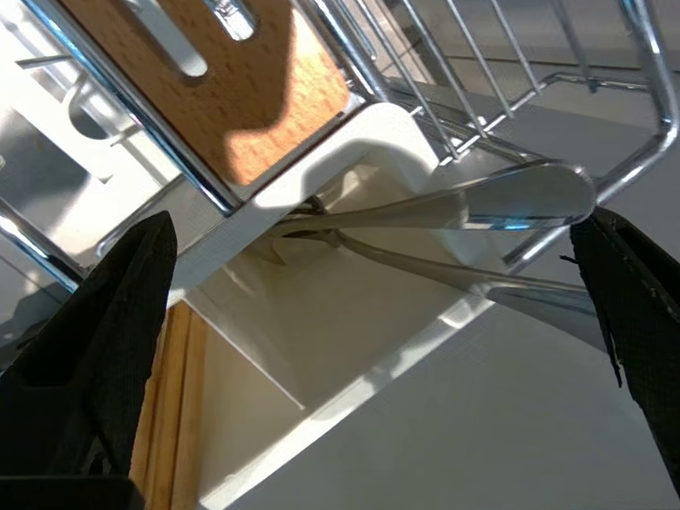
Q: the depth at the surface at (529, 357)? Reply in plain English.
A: The depth of the surface at (529, 357) is 20.3 cm.
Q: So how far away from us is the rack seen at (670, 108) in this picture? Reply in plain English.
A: The distance from the camera to the rack seen at (670, 108) is 16.0 cm.
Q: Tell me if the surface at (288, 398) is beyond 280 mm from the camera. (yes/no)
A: no
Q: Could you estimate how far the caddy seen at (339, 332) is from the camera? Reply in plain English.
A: The caddy seen at (339, 332) sits 18.9 cm from the camera.
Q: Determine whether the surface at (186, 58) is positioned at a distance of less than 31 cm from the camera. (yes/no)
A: yes
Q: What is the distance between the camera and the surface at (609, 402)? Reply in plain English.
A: Relative to the camera, the surface at (609, 402) sits at a depth of 17.6 cm.
